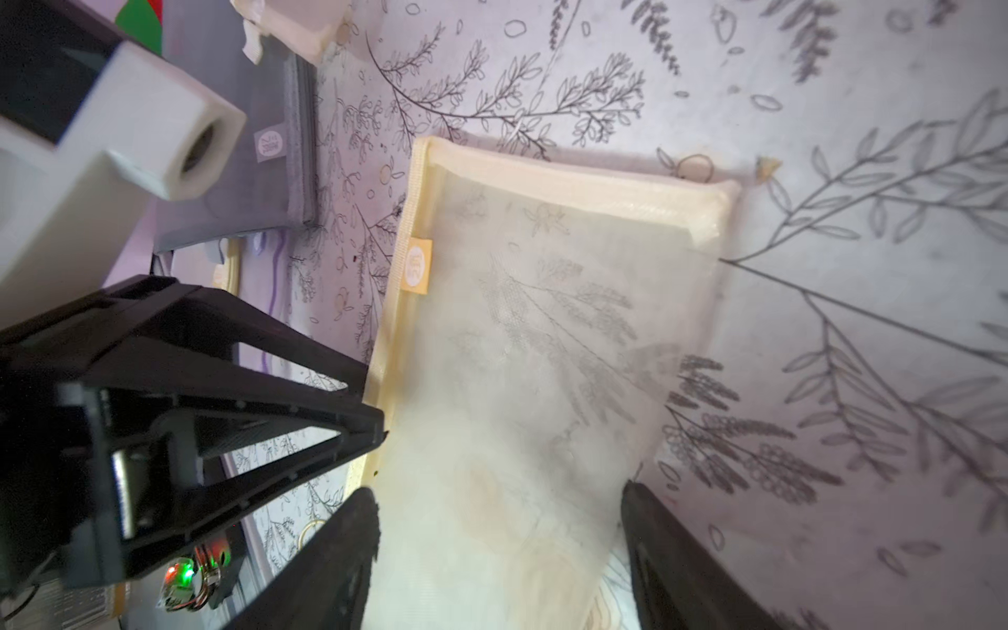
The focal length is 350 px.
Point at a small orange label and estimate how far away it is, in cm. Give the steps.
Position in the image: (417, 266)
Edge pixels: (413, 292), (423, 239)
Size in pixels = sqrt((423 - 413)^2 + (292 - 239)^2) = 54 px
True size: about 2.2 cm
Distance = focal length * true size / size in pixels = 350 * 2.2 / 54 = 14.3 cm
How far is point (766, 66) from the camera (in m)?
0.083
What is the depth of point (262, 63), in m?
0.218
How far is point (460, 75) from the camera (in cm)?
14.2
